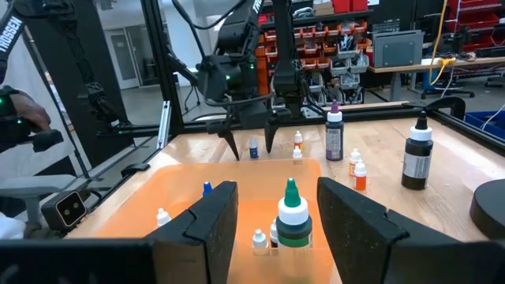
| required lateral move for the green-topped bottle at (292, 217) | right |
